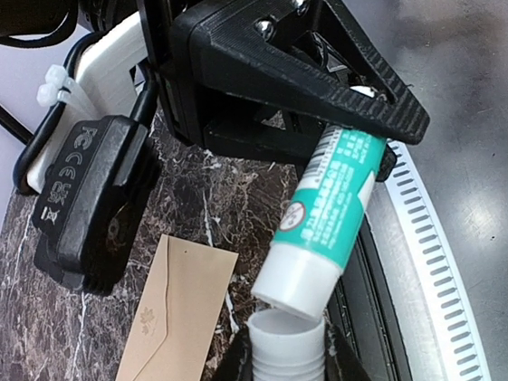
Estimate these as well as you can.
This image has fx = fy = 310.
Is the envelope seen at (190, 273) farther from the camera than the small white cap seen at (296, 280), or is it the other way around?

The more distant is the envelope.

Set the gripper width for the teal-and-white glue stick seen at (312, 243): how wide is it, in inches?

The teal-and-white glue stick seen at (312, 243): about 0.8 in.

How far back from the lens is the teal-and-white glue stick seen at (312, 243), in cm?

The teal-and-white glue stick seen at (312, 243) sits about 8.1 cm away.

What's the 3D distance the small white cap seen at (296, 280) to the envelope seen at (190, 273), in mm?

About 279 mm.

